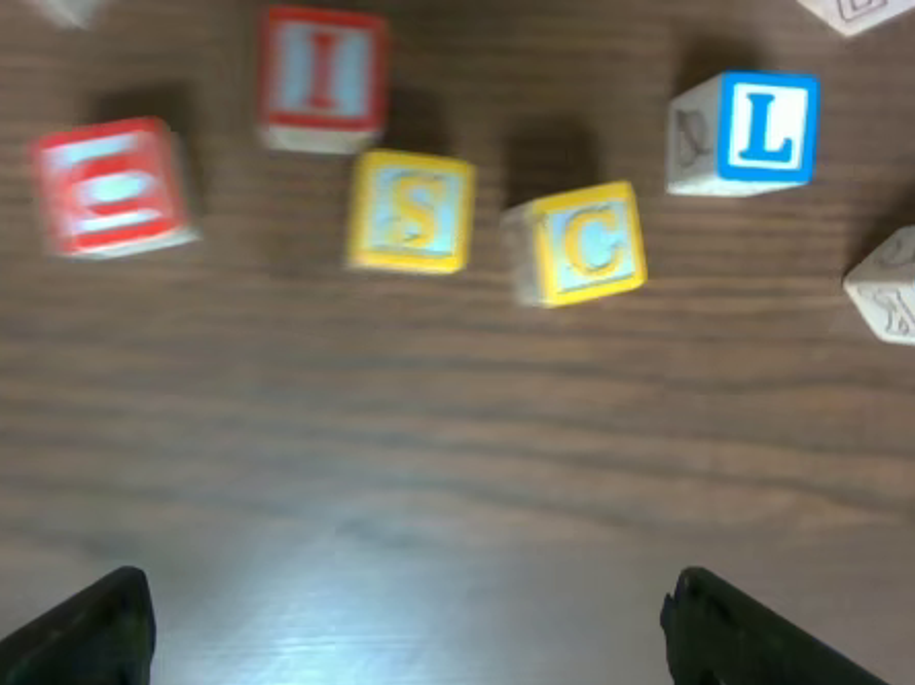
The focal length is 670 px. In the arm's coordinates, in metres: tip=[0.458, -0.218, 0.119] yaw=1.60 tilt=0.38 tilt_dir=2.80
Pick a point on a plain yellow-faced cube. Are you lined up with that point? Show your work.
Plain yellow-faced cube: at (412, 212)
Spot straight below the gripper: (346, 437)
Offset right in the picture ≈ 0.016 m
Offset up in the picture ≈ 0.068 m
Picture right, in the arm's axes = (cos(yaw), sin(yaw)) = (cos(1.60), sin(1.60)) = (-0.029, 1.000)
Picture up, in the arm's axes = (-sin(yaw), cos(yaw)) = (-1.000, -0.029)
Move = offset right × picture right + offset up × picture up = 0.016 × (-0.029, 1.000) + 0.068 × (-1.000, -0.029) = (-0.068, 0.014) m
Target = tip + move = (0.458, -0.218) + (-0.068, 0.014) = (0.390, -0.204) m
Length of the move = √((-0.068)² + 0.014²) = 0.069 m
Lined up (within 0.02 m)? 0.069 ≥ 0.02, so no
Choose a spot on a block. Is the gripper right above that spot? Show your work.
Block: at (741, 140)
Spot straight below the gripper: (346, 437)
Offset right in the picture ≈ 0.110 m
Offset up in the picture ≈ 0.090 m
Picture right, in the arm's axes = (cos(yaw), sin(yaw)) = (cos(1.60), sin(1.60)) = (-0.029, 1.000)
Picture up, in the arm's axes = (-sin(yaw), cos(yaw)) = (-1.000, -0.029)
Move = offset right × picture right + offset up × picture up = 0.110 × (-0.029, 1.000) + 0.090 × (-1.000, -0.029) = (-0.093, 0.107) m
Target = tip + move = (0.458, -0.218) + (-0.093, 0.107) = (0.365, -0.111) m
Length of the move = √((-0.093)² + 0.107²) = 0.142 m
Lined up (within 0.02 m)? 0.142 ≥ 0.02, so no
